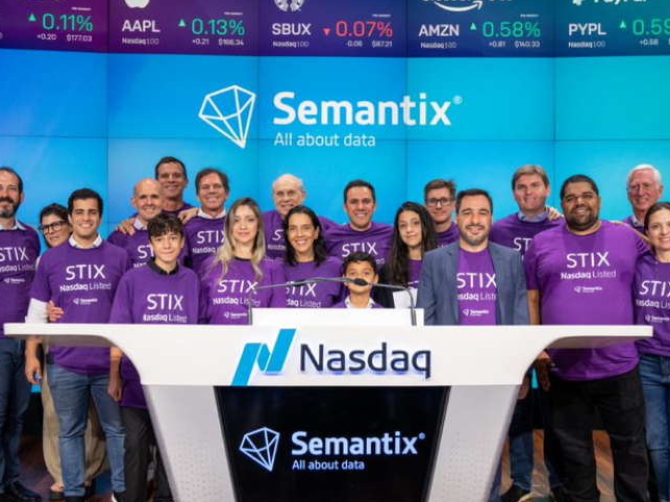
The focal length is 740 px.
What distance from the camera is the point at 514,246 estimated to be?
4.35 meters

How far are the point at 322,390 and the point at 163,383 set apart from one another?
0.41 metres

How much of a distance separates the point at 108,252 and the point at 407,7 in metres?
3.29

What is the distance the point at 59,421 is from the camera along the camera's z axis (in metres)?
3.92

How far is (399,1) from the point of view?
5.88 m

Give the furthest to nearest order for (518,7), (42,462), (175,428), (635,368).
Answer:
(518,7) → (42,462) → (635,368) → (175,428)

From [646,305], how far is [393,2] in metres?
3.44

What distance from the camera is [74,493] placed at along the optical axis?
3.86 meters

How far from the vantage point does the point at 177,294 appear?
11.5 ft

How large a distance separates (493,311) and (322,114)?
2.94 meters

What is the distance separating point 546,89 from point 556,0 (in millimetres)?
681

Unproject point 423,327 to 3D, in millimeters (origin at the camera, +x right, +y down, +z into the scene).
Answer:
(227, 196, 1884)

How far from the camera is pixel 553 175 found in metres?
5.87

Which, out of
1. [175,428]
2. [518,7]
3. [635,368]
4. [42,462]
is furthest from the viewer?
[518,7]

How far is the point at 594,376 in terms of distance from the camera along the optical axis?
338 cm

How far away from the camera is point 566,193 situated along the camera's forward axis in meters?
3.51

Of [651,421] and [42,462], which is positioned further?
[42,462]

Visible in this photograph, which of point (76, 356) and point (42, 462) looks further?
point (42, 462)

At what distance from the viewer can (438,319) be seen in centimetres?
344

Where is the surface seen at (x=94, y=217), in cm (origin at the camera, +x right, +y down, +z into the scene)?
(-125, -17, 385)

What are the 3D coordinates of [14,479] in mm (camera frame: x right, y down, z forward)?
(-1809, 1290, 4151)

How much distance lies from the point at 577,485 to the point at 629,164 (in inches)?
121

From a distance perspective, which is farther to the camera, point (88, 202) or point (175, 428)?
point (88, 202)
